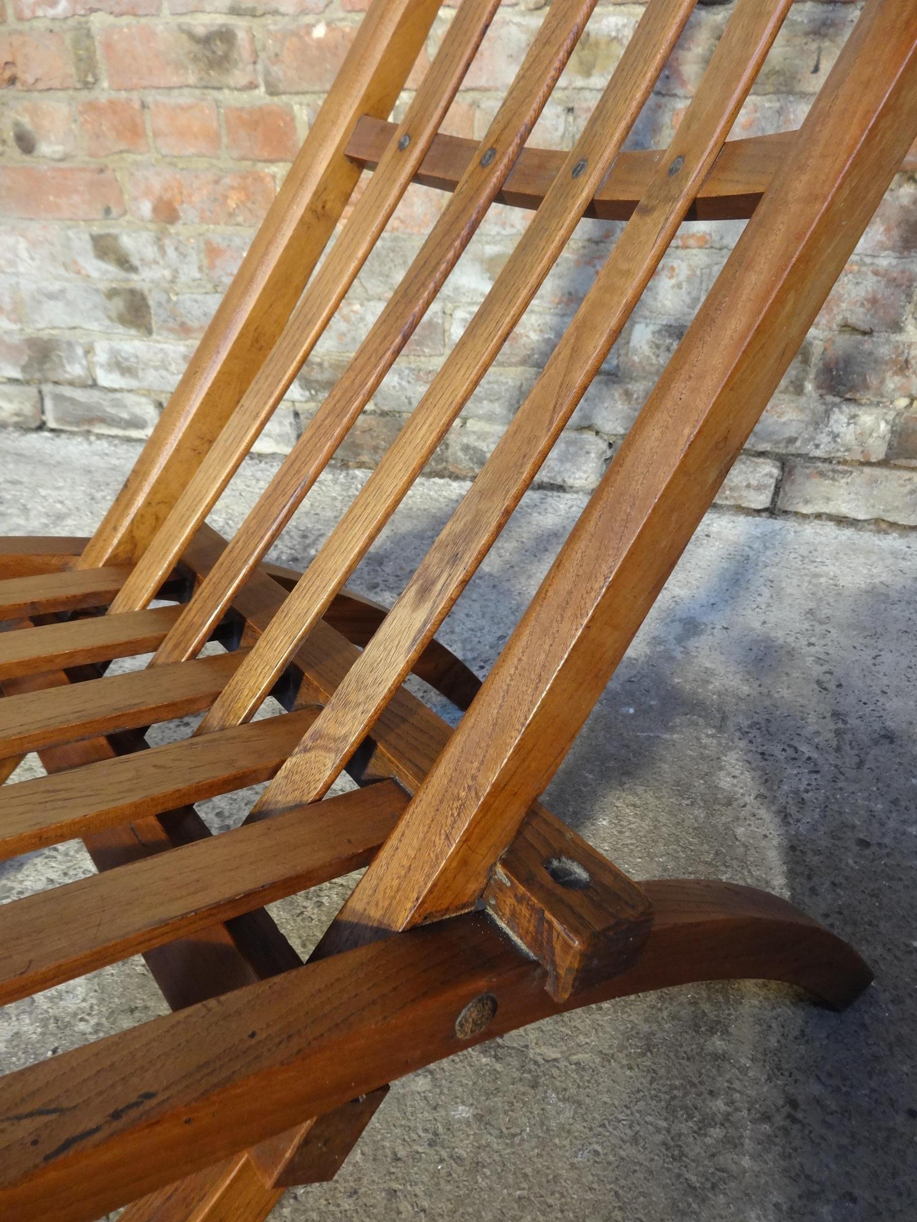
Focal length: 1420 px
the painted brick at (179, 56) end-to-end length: 0.21 m
